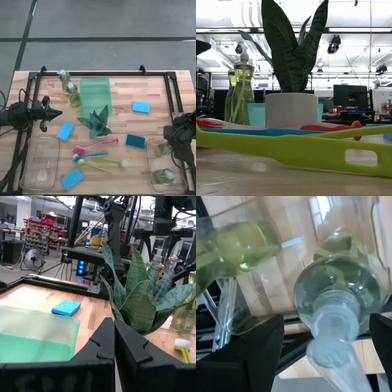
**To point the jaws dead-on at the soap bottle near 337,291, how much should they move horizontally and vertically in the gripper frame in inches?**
0.2 to the right / 0.5 up

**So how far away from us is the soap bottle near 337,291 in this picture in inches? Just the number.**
4.8

